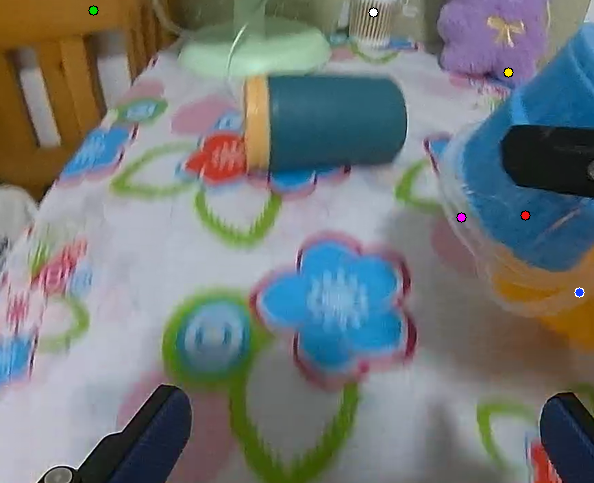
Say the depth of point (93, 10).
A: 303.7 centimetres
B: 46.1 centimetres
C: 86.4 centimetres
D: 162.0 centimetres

B

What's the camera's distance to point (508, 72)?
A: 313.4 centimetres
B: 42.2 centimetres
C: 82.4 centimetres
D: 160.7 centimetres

B

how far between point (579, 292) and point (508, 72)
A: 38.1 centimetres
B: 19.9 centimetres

A

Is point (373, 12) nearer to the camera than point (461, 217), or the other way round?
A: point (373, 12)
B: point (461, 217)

B

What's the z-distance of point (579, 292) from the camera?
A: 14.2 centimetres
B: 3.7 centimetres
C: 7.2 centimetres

A

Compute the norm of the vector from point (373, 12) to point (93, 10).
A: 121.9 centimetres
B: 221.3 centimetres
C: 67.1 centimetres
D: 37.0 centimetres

D

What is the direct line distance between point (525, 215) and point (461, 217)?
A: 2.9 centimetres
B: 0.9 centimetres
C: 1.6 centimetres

A

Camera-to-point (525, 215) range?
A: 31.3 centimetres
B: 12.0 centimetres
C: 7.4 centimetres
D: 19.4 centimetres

B

